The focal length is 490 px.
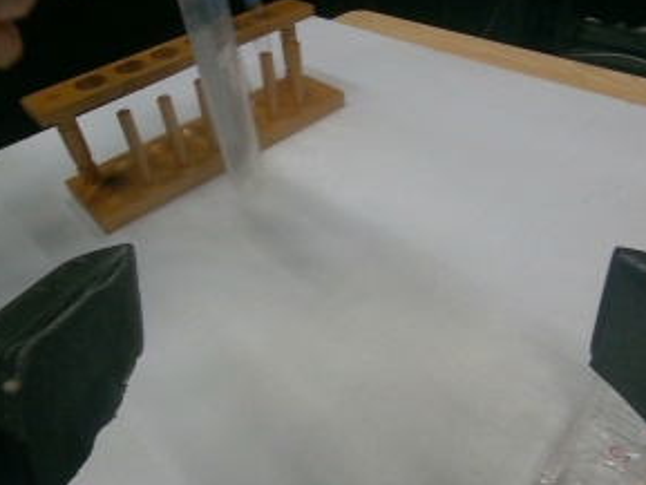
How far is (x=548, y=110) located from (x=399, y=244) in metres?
0.212

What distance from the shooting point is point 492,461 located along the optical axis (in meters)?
0.216

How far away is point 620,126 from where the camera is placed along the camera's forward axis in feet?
1.295

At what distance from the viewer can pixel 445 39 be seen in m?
0.591

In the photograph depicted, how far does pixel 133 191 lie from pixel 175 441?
19.5cm

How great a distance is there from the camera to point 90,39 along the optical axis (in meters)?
0.963

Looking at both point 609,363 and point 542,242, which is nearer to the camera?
point 609,363

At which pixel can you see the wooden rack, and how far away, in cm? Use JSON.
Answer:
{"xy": [173, 130], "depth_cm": 35.2}

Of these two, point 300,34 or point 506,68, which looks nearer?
point 506,68

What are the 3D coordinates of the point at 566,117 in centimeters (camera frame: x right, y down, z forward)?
(20.6, -10.6, 41.0)

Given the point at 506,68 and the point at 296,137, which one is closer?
the point at 296,137

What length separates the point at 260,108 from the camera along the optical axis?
16.81 inches

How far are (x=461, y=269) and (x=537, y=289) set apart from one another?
44 millimetres

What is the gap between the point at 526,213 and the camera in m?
0.329

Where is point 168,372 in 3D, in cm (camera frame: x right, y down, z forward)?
(-8.3, 7.0, 26.0)

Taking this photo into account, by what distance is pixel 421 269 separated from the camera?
0.300 m

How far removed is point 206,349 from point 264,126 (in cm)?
20.9

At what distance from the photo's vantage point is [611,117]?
1.327ft
